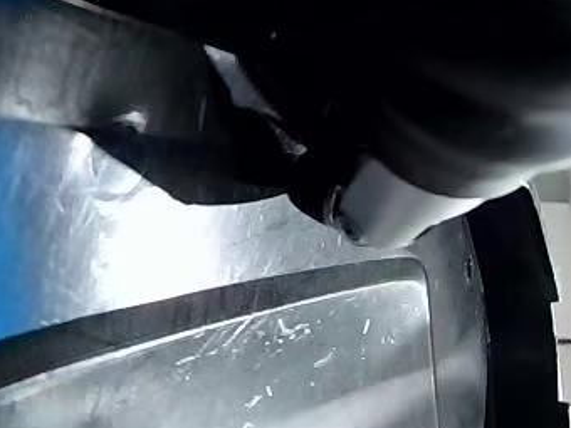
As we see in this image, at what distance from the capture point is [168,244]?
0.089m

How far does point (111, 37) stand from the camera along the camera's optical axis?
0.081 m

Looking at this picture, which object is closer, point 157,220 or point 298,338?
point 157,220

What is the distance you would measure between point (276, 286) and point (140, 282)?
0.111 feet

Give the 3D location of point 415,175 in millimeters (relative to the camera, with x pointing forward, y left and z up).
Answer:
(83, -20, 6)

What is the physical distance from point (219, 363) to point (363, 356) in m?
0.048

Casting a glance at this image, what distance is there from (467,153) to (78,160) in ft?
0.190

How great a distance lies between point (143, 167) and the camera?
3.38 inches

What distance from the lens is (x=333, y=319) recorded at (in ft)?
0.404

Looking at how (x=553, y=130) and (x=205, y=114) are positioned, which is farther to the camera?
(x=205, y=114)

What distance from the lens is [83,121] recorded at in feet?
0.256

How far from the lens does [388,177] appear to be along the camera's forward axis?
8.6 centimetres

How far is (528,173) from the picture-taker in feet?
0.253

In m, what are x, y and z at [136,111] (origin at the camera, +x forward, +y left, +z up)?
(0.085, 0.026, 0.018)

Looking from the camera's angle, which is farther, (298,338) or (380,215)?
(298,338)

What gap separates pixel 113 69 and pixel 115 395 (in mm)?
54

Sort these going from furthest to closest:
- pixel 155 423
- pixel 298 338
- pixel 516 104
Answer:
1. pixel 298 338
2. pixel 155 423
3. pixel 516 104

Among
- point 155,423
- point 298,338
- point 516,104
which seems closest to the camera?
point 516,104

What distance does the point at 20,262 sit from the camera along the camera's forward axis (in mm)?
70

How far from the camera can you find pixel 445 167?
78 millimetres

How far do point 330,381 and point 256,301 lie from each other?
0.103ft

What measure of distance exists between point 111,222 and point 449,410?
129mm

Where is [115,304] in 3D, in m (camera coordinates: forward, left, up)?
(0.081, 0.028, -0.015)
